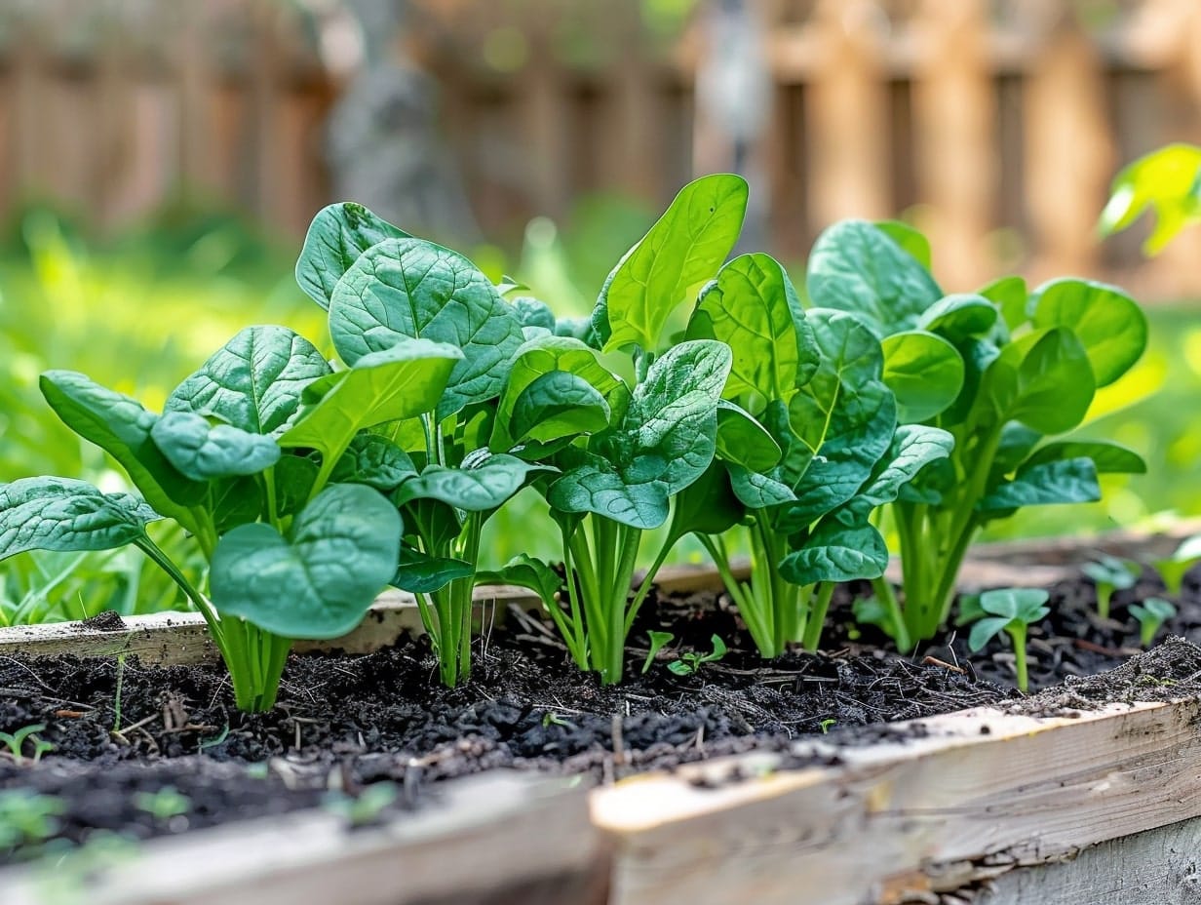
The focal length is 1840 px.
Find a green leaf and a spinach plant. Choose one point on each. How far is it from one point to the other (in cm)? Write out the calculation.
Green leaf: pixel (838, 418), depth ≈ 94.6 cm
Spinach plant: pixel (448, 419), depth ≈ 89.9 cm
Offset in the image plane ≈ 19.7 cm
Depth offset = 94.6 − 89.9 = 4.7 cm
Straight-line distance = √(offset in the image plane² + depth offset²) = √(19.7² + 4.7²) = 20.3 cm
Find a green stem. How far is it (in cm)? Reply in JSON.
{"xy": [818, 615], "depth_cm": 98.2}
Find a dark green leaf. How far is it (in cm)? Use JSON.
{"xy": [428, 314], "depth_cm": 84.7}
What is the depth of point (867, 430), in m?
0.936
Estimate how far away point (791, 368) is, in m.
0.923
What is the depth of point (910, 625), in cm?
105.7
